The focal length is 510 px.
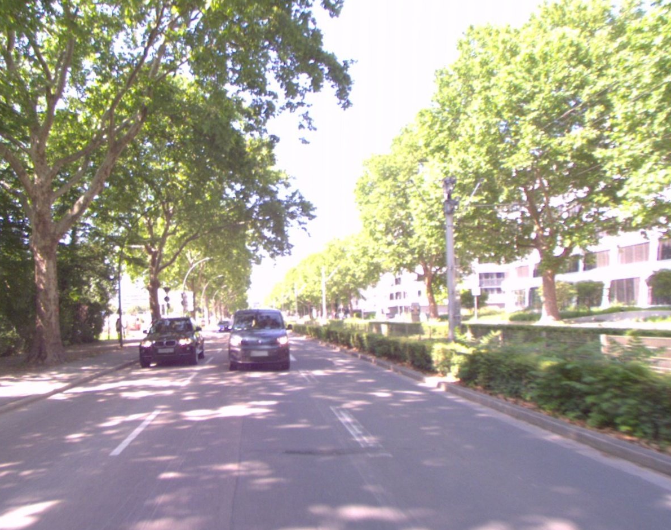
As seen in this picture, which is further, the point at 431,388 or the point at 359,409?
the point at 431,388

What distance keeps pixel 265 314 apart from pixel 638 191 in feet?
62.7

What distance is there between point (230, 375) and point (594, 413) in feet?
31.8

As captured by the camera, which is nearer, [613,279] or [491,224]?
[491,224]

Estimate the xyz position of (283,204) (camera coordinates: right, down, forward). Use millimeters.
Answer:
(-4326, -4460, 39119)

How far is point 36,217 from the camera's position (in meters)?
16.6

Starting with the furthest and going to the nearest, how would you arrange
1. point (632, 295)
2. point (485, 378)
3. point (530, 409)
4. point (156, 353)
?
point (632, 295) → point (156, 353) → point (485, 378) → point (530, 409)

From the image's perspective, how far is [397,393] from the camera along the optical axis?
11.3m

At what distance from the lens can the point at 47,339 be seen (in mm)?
16226

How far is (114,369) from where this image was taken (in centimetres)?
1610

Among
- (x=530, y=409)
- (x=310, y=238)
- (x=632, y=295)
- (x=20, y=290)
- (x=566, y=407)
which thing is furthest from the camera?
(x=632, y=295)

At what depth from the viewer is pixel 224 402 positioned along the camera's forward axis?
31.7 ft

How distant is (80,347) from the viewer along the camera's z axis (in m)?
28.2

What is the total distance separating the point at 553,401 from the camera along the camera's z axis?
7841 mm

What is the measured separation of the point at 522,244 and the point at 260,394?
3973 cm

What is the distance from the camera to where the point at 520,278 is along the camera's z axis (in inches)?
3382

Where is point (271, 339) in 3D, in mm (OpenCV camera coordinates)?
(-2036, 2236, 15084)

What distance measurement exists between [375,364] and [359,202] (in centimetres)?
5327

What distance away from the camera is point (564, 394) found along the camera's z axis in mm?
7227

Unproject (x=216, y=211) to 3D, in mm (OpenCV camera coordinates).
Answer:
(-9349, -4039, 38606)

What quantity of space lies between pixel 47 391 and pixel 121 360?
8.41 m

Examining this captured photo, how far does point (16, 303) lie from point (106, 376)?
31.5ft
